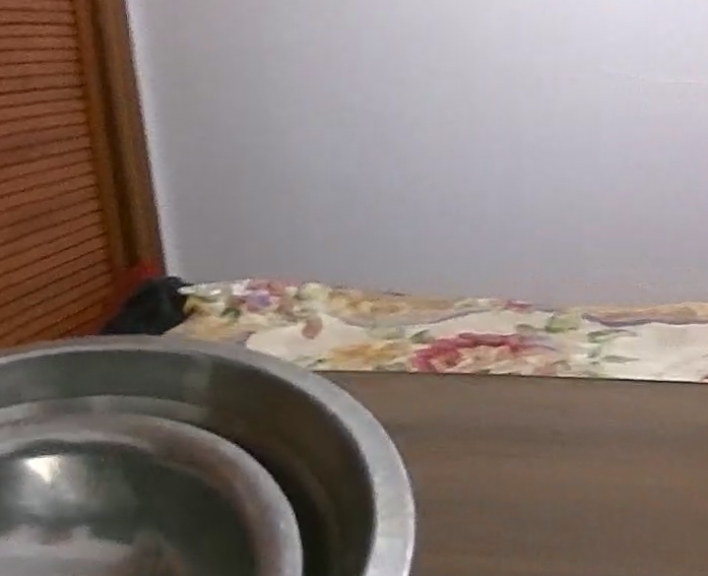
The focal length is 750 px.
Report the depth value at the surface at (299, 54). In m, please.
2.34 meters.

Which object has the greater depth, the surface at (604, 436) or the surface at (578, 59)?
The surface at (578, 59).

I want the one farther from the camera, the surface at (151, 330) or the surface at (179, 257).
The surface at (179, 257).

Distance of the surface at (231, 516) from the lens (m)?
0.15 meters.

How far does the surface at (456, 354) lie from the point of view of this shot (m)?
1.33 meters.

